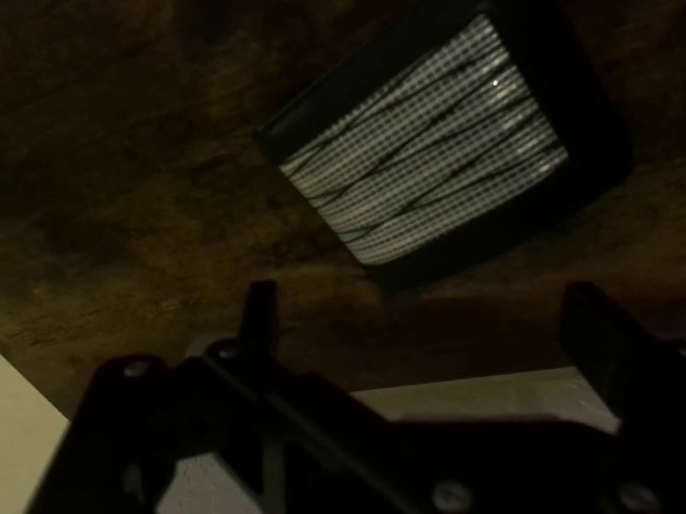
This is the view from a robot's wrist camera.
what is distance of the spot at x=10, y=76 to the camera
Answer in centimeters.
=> 23.3 cm.
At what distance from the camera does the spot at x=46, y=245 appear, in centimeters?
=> 29.6 cm.
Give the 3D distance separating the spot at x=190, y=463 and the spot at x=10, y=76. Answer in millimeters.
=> 268 mm.
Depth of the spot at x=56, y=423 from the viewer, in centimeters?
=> 52.5 cm.
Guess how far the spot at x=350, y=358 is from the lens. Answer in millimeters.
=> 303 mm.
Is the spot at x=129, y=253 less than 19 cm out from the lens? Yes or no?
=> No.
